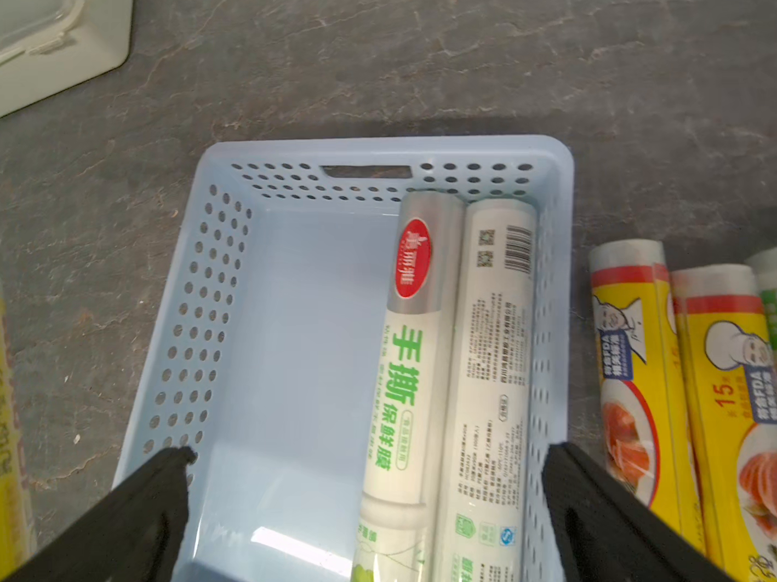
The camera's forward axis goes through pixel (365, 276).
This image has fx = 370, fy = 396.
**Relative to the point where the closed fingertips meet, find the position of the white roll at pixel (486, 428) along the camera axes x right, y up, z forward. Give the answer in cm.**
(7.1, -3.7, 12.0)

